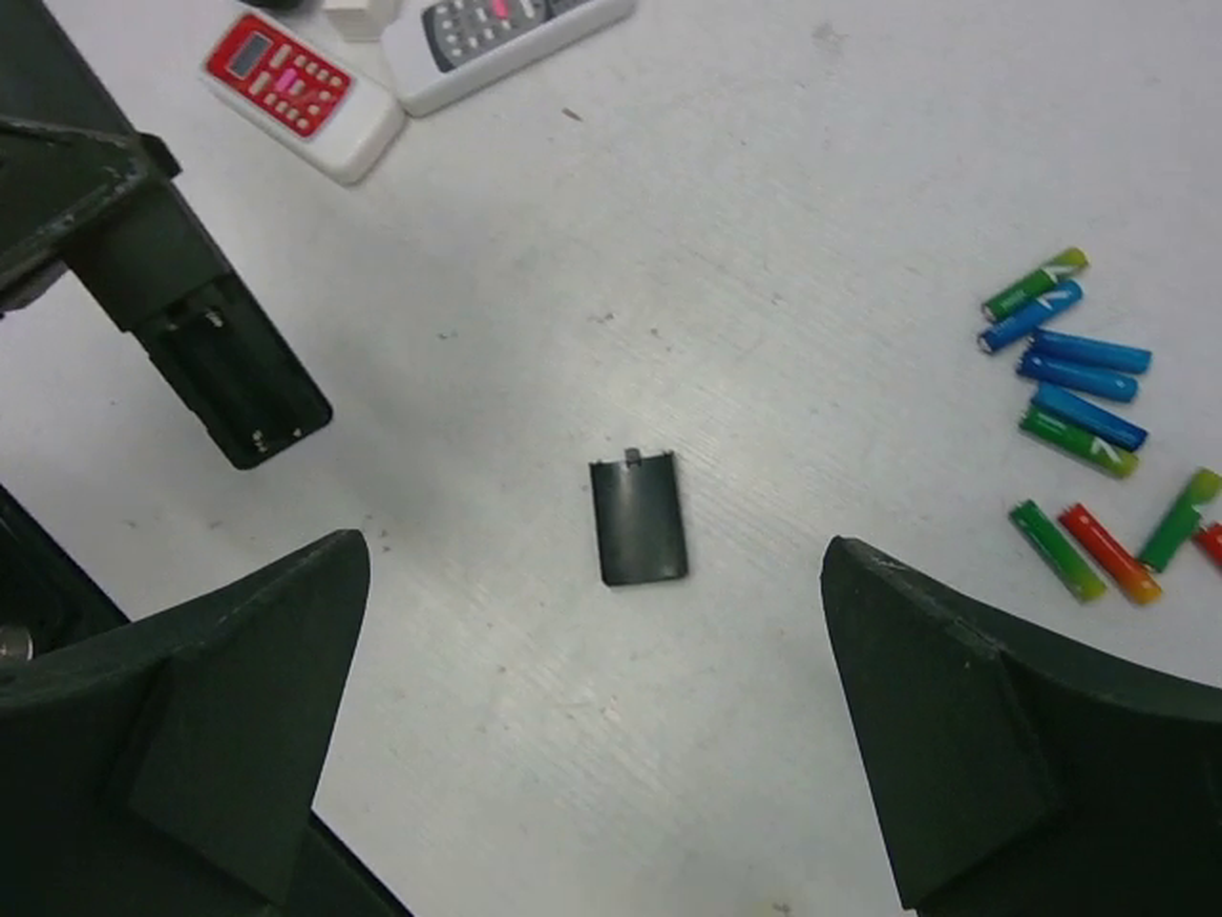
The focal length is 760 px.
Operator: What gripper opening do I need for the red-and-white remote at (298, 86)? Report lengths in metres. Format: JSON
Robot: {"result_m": 0.051}
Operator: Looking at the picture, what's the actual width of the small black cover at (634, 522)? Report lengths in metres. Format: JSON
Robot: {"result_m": 0.038}
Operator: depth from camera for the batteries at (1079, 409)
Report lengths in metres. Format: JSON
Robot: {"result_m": 0.293}
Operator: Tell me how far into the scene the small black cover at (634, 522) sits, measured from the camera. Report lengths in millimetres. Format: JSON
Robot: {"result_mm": 332}
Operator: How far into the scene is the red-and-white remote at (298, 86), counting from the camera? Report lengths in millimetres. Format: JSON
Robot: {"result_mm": 407}
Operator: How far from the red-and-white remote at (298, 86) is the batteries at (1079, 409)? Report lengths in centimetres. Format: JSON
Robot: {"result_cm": 41.5}
